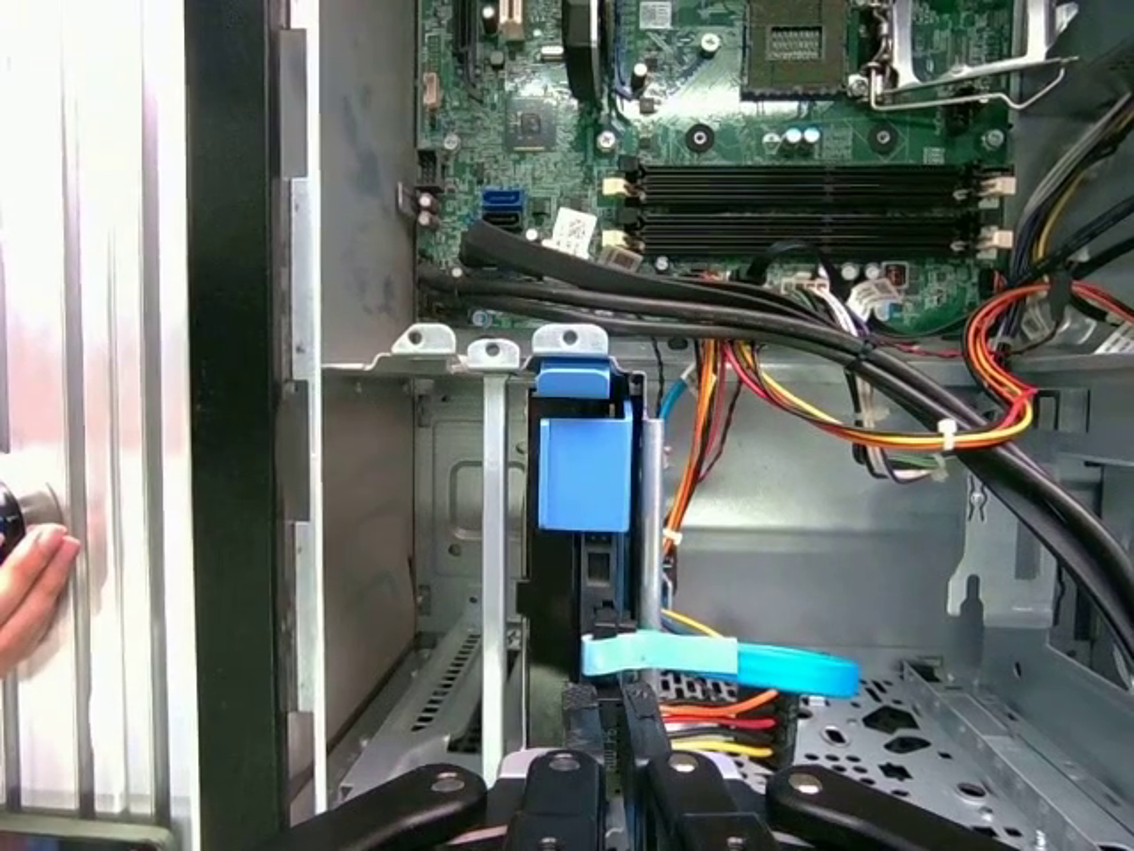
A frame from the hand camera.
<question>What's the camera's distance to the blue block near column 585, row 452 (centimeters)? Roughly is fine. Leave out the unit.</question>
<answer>16</answer>
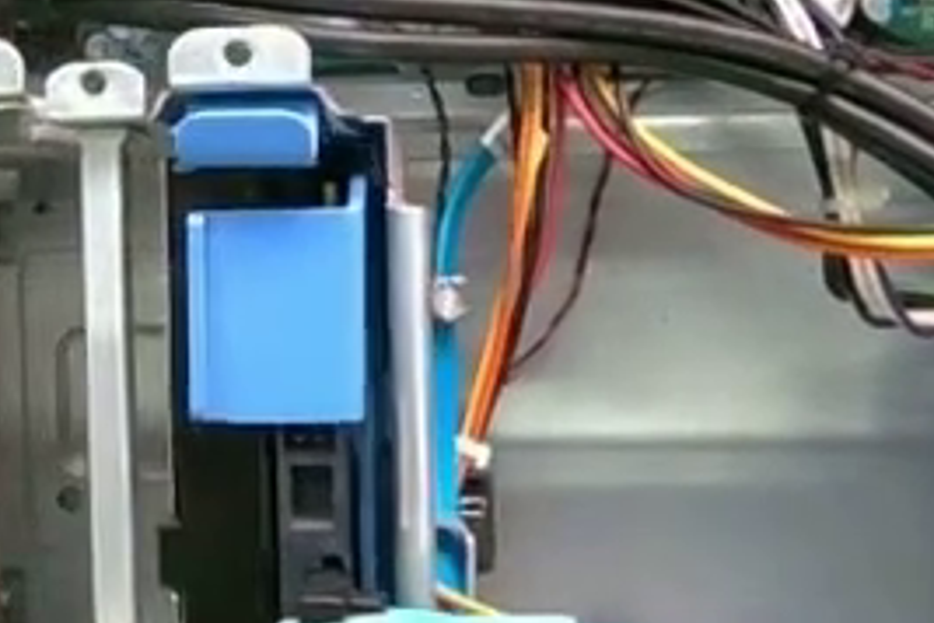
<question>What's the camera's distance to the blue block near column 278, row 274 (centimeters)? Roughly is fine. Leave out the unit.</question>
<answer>17</answer>
